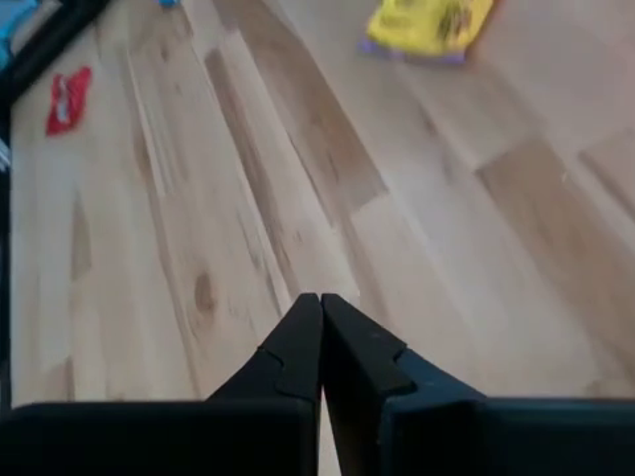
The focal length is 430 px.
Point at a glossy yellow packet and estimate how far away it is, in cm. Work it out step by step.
Pixel: (417, 27)
Opposite edges: (368, 28), (480, 28)
Size in pixels = 480 − 368 = 112 px
Real size ≈ 7.5 cm
Depth = focal length × real size ÷ size in pixels = 430 × 7.5 ÷ 112 = 28.8 cm
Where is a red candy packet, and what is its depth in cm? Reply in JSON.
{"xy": [70, 86], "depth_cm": 52.3}
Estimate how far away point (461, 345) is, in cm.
21.8
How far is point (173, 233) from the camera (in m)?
0.357
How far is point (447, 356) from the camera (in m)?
0.219
